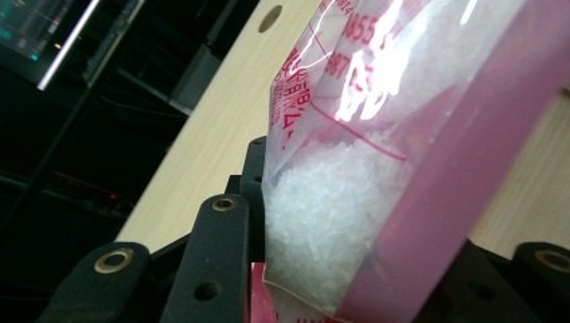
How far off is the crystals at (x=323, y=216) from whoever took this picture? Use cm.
Roughly 7cm.

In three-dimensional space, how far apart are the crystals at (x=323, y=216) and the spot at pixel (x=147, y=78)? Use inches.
Around 65in, point to point.

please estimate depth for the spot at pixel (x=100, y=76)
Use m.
That's 0.95m.

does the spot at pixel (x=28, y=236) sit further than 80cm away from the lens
yep

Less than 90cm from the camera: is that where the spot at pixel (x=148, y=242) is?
yep

